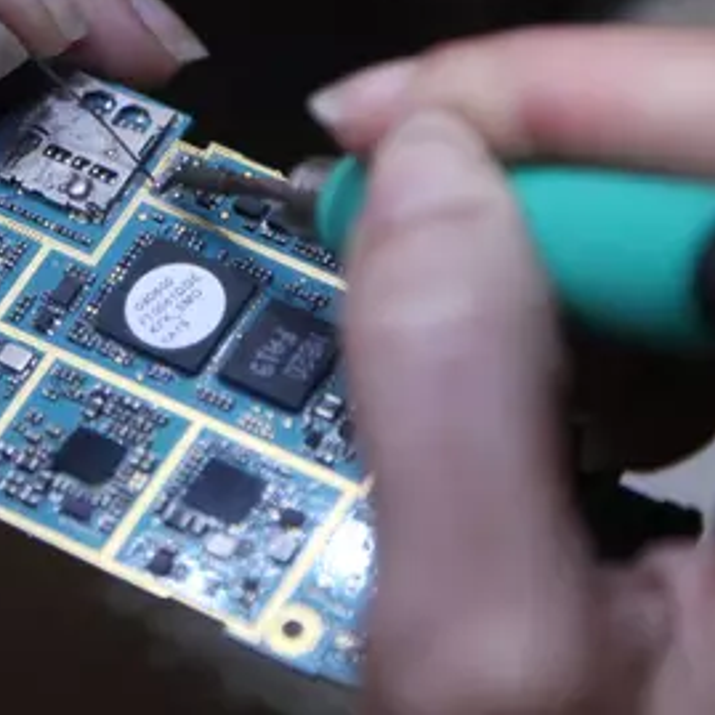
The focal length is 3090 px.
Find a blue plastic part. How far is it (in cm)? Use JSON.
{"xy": [602, 245], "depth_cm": 27.6}
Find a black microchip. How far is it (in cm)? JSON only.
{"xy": [174, 304], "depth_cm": 32.6}
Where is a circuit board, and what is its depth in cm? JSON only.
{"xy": [73, 354], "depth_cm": 32.6}
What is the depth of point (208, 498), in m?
0.316
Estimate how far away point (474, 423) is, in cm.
27.0
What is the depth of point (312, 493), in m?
0.316
